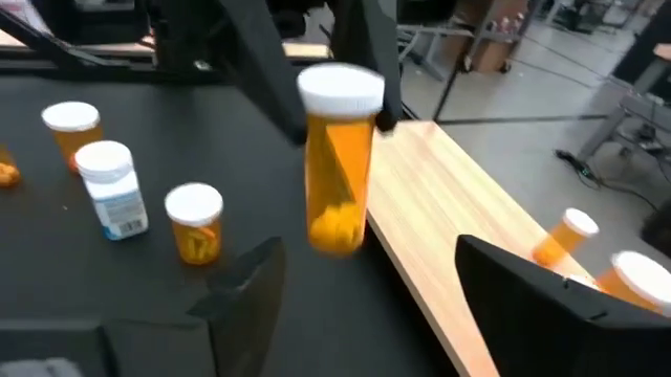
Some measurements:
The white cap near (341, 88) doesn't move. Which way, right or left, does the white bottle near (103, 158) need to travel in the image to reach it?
Right.
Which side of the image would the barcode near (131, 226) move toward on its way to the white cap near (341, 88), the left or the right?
Right.
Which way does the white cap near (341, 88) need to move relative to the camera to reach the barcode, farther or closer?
Farther.
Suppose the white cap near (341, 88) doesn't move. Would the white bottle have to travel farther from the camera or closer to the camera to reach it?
Closer.
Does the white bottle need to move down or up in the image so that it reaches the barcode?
Down.
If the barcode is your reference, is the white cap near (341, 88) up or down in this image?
Up.
